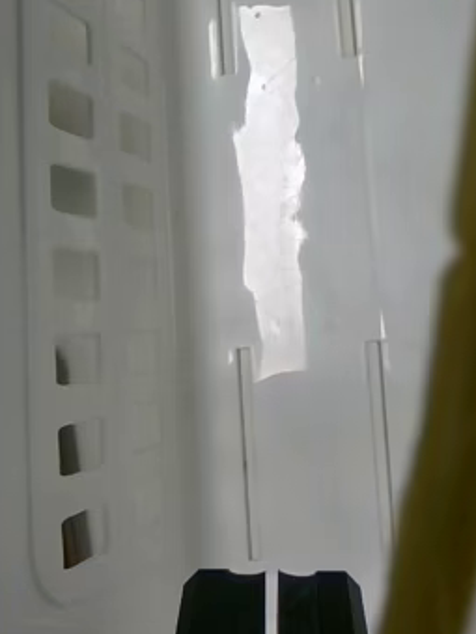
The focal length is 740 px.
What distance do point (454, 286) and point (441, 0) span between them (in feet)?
0.344

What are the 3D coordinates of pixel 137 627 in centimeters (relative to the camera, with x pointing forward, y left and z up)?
(24.3, 3.1, -9.6)

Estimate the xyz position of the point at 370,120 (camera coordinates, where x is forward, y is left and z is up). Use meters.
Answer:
(0.261, -0.049, 0.072)

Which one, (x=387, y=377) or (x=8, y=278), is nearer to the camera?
(x=8, y=278)

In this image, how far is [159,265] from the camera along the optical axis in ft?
0.896

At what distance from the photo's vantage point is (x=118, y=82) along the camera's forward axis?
0.836 feet

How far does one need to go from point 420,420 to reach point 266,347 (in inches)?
2.38

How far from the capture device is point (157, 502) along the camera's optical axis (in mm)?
262

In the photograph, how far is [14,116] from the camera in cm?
20.1

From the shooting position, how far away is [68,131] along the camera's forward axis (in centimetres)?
22.5

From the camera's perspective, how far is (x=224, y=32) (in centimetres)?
27.5

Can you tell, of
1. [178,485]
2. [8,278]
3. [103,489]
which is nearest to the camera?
[8,278]

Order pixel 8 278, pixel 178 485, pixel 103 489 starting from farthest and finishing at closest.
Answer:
pixel 178 485 > pixel 103 489 > pixel 8 278

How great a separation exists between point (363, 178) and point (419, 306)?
0.166 feet

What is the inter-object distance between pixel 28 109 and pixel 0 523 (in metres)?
0.111

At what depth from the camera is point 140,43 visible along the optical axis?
269 mm

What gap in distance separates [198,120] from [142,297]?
2.89 inches

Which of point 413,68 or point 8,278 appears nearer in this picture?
point 8,278

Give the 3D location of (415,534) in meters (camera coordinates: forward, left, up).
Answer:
(0.253, -0.060, -0.072)

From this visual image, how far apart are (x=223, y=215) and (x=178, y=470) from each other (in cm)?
9.5

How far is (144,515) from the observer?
25.4 cm

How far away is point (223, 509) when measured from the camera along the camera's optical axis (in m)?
0.276
